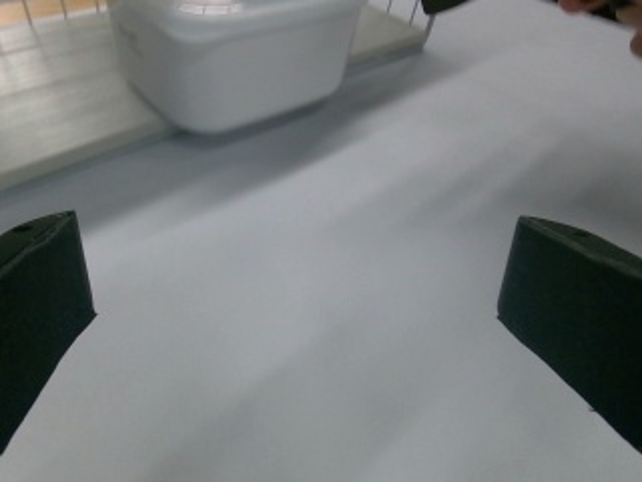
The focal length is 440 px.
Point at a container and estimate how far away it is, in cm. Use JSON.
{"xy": [231, 51], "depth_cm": 20.3}
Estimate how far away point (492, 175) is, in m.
0.258
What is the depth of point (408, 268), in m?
0.204
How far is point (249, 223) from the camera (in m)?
0.214
